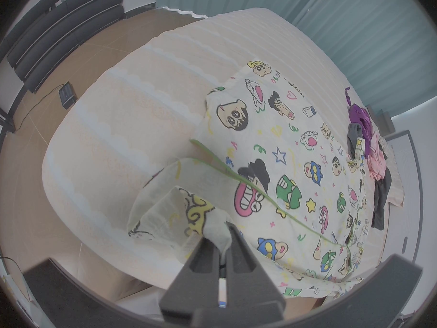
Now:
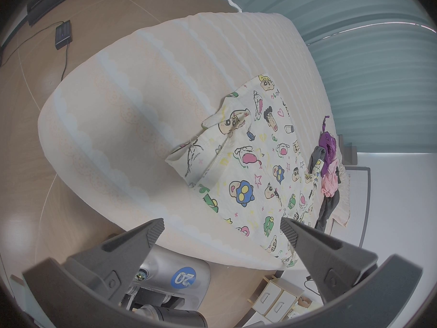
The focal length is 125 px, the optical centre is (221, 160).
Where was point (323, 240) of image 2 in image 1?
on the gripper
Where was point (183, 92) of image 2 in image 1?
[153, 109]
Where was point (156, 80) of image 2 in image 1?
[122, 108]
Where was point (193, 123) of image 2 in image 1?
[171, 140]
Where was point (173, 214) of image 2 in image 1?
[167, 258]
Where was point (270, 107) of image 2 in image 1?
[274, 92]
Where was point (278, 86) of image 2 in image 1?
[276, 68]
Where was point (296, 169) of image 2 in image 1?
[335, 158]
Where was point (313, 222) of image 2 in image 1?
[370, 216]
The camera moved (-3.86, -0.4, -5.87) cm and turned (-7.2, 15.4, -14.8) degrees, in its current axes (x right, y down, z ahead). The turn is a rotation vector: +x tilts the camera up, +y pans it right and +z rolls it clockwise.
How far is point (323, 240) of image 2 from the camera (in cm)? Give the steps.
Match in image 1: it moves with the camera, so can't triangulate
Depth by eye ≈ 4.7 cm
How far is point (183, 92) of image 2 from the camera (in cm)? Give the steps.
Match in image 1: (153, 109)
Lens distortion: too large to triangulate
Depth by eye ≈ 15.6 cm
